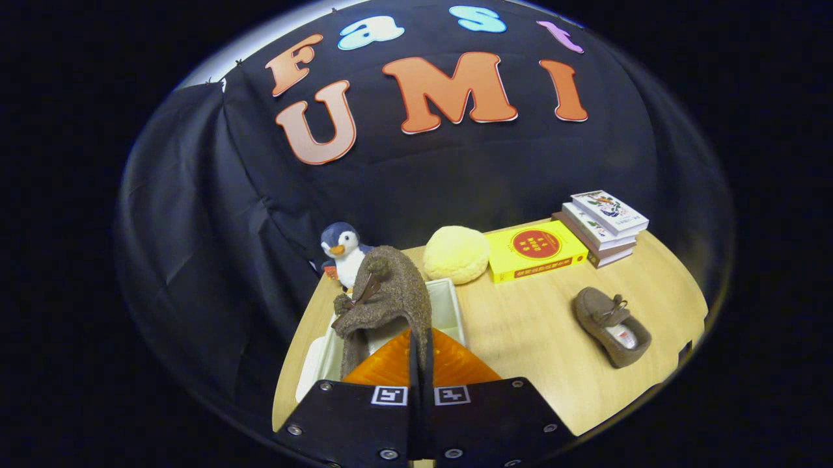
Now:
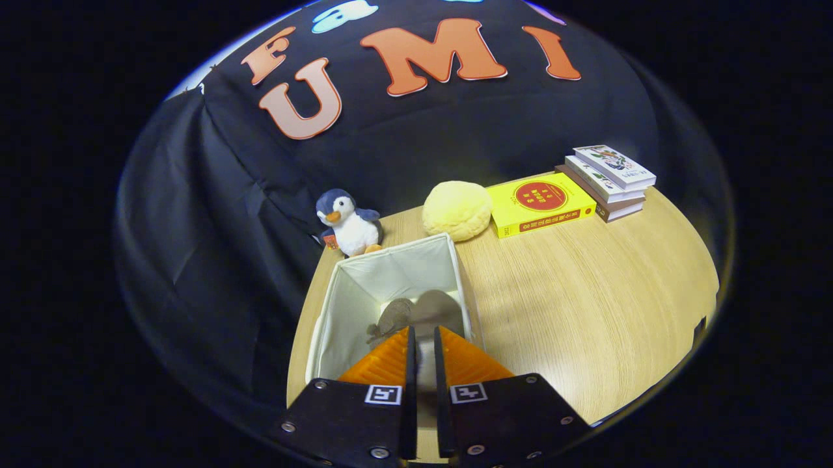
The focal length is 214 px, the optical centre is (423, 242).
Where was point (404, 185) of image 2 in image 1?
[407, 224]
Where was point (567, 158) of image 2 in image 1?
[564, 206]
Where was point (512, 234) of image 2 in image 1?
[507, 280]
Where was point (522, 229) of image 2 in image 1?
[516, 275]
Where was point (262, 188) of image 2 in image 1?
[266, 206]
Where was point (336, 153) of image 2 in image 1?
[345, 184]
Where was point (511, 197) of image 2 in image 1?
[509, 244]
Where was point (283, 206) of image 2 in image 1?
[284, 228]
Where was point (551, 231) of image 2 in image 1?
[544, 277]
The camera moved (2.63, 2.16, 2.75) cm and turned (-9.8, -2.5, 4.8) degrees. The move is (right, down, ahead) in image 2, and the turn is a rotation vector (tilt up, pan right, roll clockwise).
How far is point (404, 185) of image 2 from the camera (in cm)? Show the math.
Match in image 1: (407, 224)
Lens distortion: too large to triangulate
Estimated depth ≈ 72.3 cm
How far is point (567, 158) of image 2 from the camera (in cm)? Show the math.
Match in image 1: (564, 206)
Lens distortion: too large to triangulate
Estimated depth ≈ 51.6 cm
